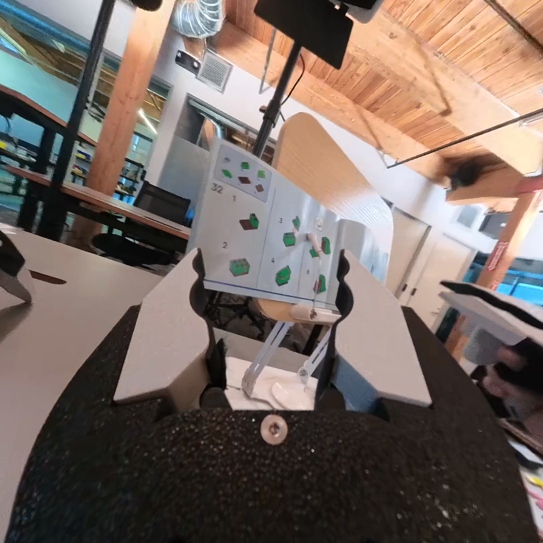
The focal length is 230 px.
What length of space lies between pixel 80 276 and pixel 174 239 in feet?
4.14

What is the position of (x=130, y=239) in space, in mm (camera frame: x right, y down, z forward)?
(-1328, -304, 2141)

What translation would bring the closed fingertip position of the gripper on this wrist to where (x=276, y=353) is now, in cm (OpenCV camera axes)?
(1.1, 20.0, 36.0)

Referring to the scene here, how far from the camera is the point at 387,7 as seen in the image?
2.21 meters

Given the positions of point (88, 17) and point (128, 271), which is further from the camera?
point (88, 17)

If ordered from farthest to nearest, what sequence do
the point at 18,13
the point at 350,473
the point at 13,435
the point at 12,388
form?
1. the point at 18,13
2. the point at 12,388
3. the point at 13,435
4. the point at 350,473

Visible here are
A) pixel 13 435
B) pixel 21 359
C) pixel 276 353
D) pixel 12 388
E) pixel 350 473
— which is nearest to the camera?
pixel 350 473

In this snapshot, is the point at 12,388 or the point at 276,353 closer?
the point at 12,388

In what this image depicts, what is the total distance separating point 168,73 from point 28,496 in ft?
14.18

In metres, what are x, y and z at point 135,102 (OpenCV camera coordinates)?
(-1.223, -1.515, 2.042)

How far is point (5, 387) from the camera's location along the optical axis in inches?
5.54

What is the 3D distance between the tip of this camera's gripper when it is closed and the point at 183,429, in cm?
11.6

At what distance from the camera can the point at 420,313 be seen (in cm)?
474.5

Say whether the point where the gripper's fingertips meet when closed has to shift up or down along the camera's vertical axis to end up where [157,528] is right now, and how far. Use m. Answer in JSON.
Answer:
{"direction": "down", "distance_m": 0.058}

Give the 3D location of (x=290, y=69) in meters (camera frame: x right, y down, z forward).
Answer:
(0.036, -0.380, 0.430)

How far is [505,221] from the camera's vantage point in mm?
4184

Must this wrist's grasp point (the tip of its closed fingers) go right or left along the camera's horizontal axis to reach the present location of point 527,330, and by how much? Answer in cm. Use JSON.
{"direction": "right", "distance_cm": 20.9}

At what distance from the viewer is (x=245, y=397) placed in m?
0.33

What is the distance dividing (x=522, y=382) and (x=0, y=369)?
40.9 centimetres

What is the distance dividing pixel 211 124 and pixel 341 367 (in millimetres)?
4834

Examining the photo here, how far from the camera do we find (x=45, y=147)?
1.55m

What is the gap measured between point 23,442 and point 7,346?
0.297 ft

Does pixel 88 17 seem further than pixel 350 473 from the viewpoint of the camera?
Yes

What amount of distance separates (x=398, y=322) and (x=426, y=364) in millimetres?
17

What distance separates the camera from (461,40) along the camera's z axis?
223.2 centimetres

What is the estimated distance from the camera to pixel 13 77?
9.726 feet

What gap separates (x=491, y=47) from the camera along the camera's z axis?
2193 mm
